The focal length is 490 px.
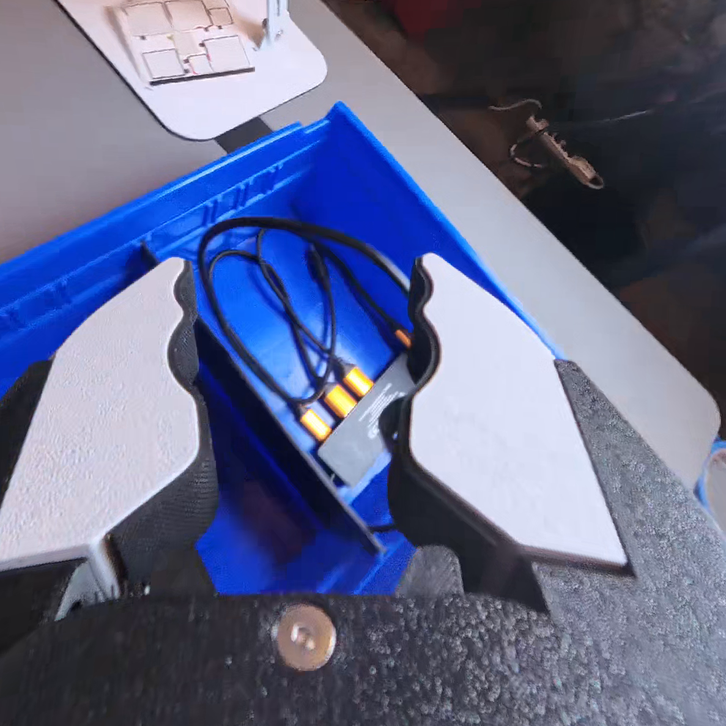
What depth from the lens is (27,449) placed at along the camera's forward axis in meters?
0.07

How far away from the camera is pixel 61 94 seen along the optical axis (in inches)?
12.20

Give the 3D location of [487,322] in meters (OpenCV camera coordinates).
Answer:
(0.025, -0.009, 0.104)

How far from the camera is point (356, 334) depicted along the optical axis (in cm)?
36.1

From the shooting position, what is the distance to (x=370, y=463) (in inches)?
13.10

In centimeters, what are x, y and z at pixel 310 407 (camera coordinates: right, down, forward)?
(-3.7, 2.7, 33.1)

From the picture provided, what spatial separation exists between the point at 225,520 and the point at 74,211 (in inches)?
8.71

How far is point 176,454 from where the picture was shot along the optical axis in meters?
0.07

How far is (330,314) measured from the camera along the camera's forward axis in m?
0.34

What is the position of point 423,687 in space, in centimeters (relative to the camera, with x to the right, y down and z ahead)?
(0.5, 3.0, 5.2)

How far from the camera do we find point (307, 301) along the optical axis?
0.35m

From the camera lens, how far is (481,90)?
159.3cm

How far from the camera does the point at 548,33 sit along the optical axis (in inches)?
70.85

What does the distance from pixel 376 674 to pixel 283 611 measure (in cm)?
1.1

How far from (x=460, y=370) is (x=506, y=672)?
4.8 cm
